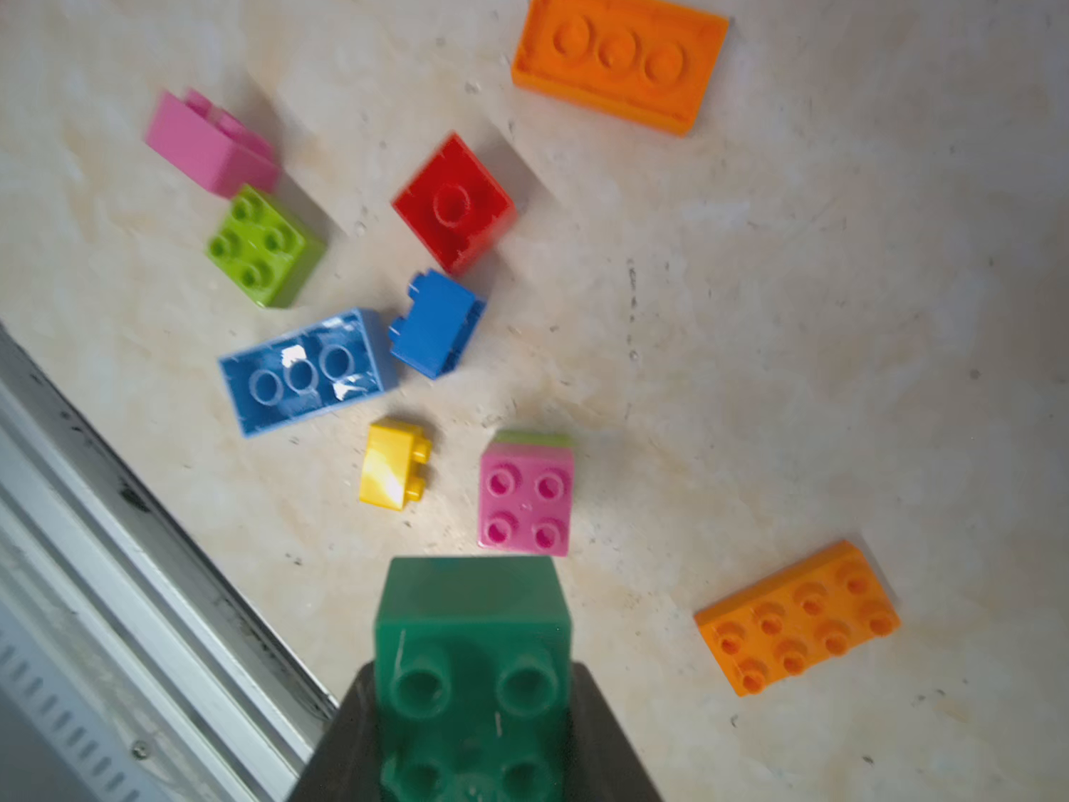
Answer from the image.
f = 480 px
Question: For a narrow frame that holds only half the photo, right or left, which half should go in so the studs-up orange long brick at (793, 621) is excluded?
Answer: left

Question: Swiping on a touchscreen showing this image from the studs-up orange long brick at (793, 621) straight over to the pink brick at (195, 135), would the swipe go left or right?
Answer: left

